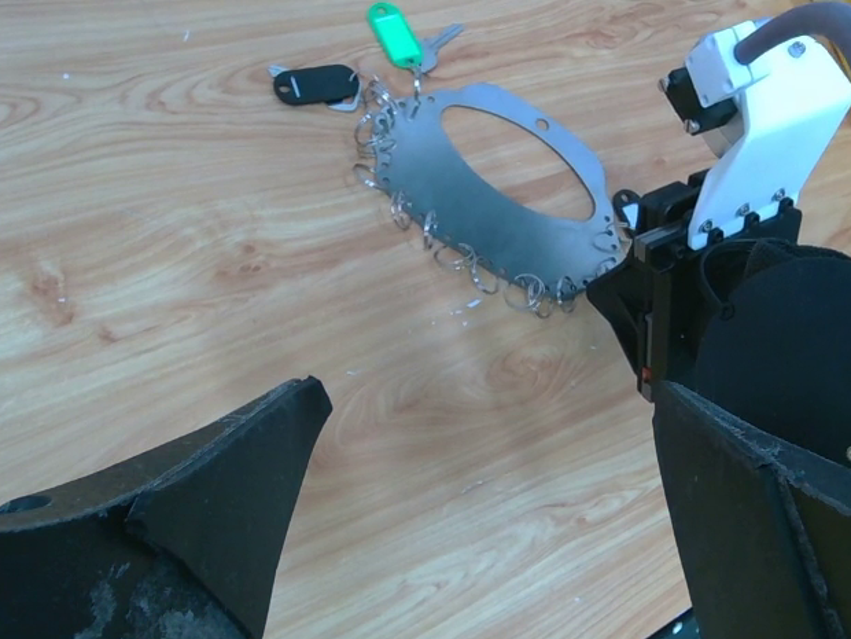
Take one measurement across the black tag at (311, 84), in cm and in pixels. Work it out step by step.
Actual size: about 4.7 cm
Edge pixels: (275, 88), (358, 81)
Size in the image = sqrt((358 - 275)^2 + (88 - 81)^2) = 83 px
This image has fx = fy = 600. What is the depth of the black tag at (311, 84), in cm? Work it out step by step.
Depth = focal length * actual size / size in the image = 600 * 4.7 / 83 = 34.0 cm
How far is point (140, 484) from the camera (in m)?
0.08
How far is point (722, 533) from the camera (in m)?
0.11
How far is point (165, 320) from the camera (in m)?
0.29
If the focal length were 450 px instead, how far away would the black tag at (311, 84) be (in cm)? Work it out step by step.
Depth = focal length * actual size / size in the image = 450 * 4.7 / 83 = 25.5 cm
